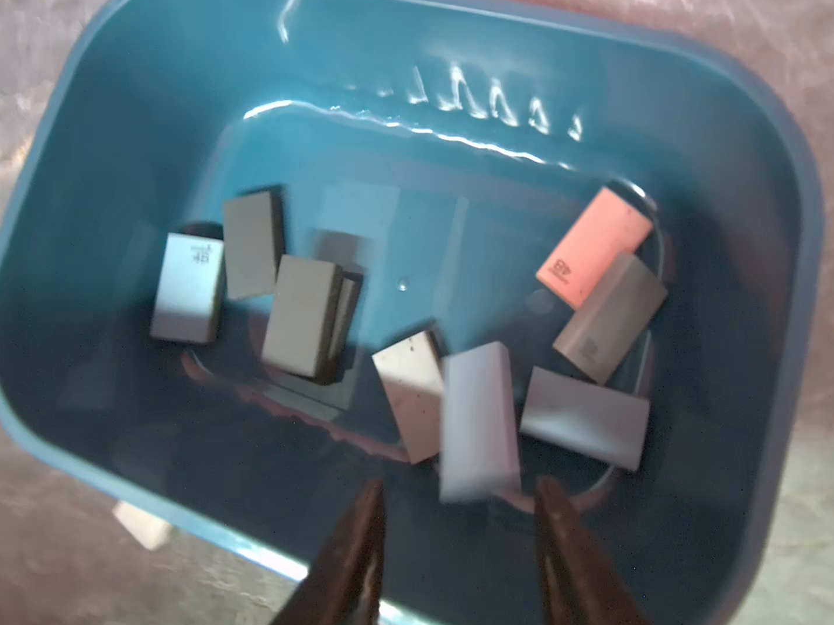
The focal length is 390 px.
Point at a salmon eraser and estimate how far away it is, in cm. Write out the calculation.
Pixel: (609, 231)
Opposite edges: (558, 295), (630, 204)
Span in the image = sqrt((630 - 558)^2 + (295 - 204)^2) = 116 px
Real span ≈ 4.5 cm
Depth = focal length * real span / span in the image = 390 * 4.5 / 116 = 15.1 cm
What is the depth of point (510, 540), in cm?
13.5
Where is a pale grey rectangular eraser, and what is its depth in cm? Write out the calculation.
Pixel: (305, 298)
Opposite edges: (271, 310), (333, 322)
Span in the image = sqrt((333 - 271)^2 + (322 - 310)^2) = 63 px
Real span ≈ 2.6 cm
Depth = focal length * real span / span in the image = 390 * 2.6 / 63 = 16.1 cm
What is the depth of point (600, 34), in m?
0.115
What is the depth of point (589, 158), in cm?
16.7
